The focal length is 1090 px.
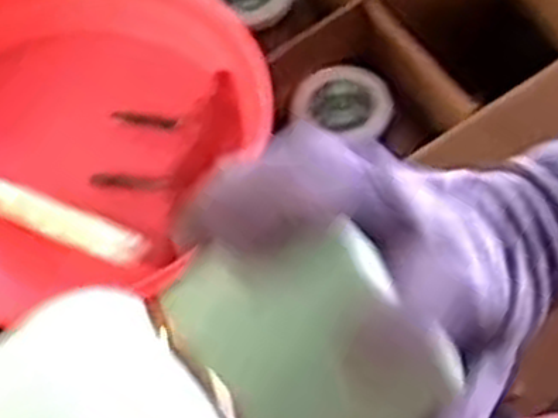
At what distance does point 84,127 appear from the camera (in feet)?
2.127

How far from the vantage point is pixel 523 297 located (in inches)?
14.26

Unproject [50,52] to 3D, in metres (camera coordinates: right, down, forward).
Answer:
(-0.135, -0.093, 0.667)

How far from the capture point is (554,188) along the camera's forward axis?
39.0 cm

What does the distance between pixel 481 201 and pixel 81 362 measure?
0.464 feet

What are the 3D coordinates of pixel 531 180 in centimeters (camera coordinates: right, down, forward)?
(9.2, -1.1, 39.0)

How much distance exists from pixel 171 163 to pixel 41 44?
11.2cm

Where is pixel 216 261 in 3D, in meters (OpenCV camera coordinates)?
(-0.018, 0.015, 0.319)

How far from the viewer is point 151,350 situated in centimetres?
31.3

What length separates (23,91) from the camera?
0.663 meters

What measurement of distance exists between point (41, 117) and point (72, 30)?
2.18 inches

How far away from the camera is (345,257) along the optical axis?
31.0 centimetres

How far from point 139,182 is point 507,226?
312mm

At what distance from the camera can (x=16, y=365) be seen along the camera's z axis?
330 millimetres

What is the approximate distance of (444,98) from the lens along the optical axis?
0.668 metres

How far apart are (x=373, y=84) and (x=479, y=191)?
289mm

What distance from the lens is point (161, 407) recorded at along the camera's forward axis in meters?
0.301
